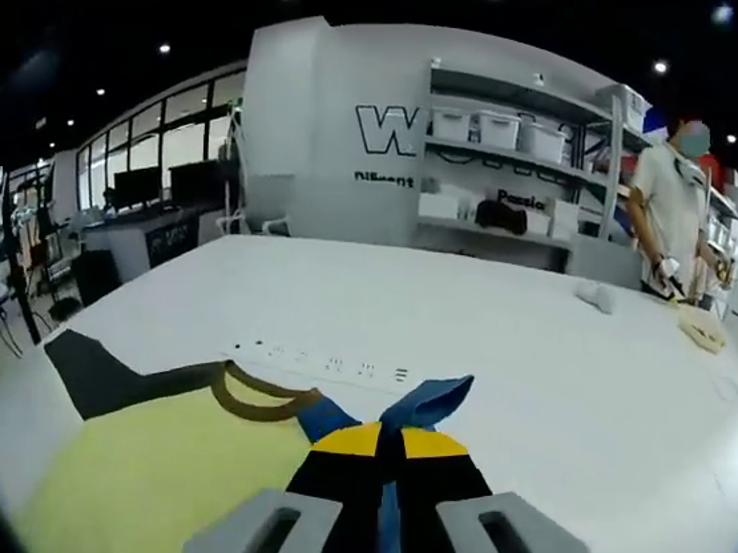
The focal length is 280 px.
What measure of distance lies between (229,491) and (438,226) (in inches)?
87.13

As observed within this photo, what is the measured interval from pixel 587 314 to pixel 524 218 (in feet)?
4.49

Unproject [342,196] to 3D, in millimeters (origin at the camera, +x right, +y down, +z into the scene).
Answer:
(-229, -694, 2348)

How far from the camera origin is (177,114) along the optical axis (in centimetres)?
282.2

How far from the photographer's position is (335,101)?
7.128 ft

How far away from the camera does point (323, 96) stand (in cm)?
215.7

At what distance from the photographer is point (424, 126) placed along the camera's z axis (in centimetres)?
161.3

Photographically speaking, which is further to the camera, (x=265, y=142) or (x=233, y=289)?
(x=265, y=142)

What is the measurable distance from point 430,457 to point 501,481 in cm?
19.1

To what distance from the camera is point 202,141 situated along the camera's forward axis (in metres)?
2.91

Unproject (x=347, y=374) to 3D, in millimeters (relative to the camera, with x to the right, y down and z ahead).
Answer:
(-26, 118, 326)

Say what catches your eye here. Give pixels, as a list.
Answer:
- person (674,204)

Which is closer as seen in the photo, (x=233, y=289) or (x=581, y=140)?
(x=233, y=289)

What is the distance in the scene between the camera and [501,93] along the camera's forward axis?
169.7 cm

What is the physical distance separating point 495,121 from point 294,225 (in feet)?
5.43

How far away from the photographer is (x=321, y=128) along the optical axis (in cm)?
227.4

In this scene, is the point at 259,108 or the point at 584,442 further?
the point at 259,108

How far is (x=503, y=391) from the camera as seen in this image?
0.30 m
